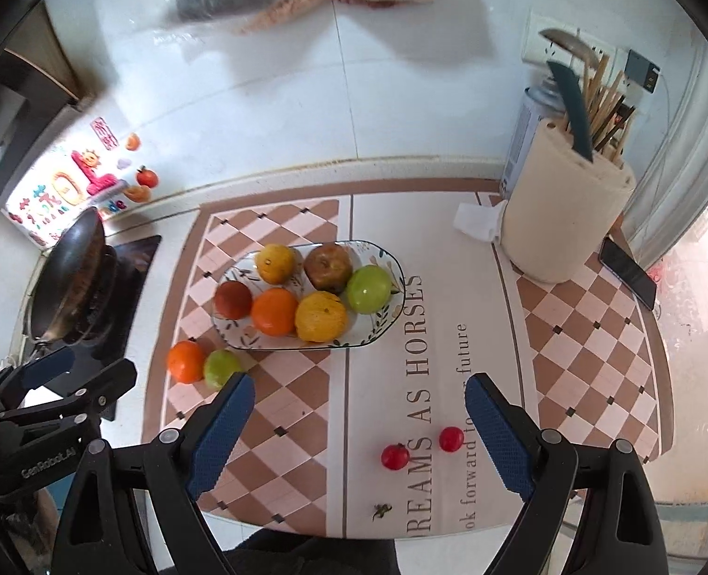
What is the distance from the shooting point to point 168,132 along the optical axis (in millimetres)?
380

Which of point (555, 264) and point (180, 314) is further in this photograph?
point (180, 314)

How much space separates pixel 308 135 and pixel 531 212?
358mm

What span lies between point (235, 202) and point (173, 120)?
21.5 cm

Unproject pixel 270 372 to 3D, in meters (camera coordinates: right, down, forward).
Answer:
(-0.110, 0.111, 0.357)

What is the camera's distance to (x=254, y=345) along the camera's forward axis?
1.158 ft

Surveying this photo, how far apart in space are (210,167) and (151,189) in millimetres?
172

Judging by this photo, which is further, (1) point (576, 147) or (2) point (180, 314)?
(2) point (180, 314)

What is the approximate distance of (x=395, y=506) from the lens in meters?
0.259

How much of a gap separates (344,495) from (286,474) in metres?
0.074

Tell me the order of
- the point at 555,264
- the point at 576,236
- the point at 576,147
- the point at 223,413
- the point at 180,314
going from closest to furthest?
the point at 223,413, the point at 576,147, the point at 576,236, the point at 555,264, the point at 180,314

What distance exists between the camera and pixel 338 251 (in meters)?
0.358

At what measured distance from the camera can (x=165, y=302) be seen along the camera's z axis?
0.436 m

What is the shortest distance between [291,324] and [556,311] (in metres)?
0.370

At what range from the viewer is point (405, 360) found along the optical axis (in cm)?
34.5

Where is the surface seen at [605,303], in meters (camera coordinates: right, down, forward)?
(0.404, 0.023, 0.333)

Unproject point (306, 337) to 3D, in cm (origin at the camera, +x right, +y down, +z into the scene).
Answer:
(-5.6, 5.9, 33.5)

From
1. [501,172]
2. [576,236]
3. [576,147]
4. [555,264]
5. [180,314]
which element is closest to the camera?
[576,147]

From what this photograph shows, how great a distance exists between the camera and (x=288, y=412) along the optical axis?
1.080 ft

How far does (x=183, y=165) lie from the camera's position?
45.4 cm

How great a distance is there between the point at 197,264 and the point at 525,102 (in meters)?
0.592

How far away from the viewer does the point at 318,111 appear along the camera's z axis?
1.265ft

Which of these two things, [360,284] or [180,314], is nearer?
[360,284]
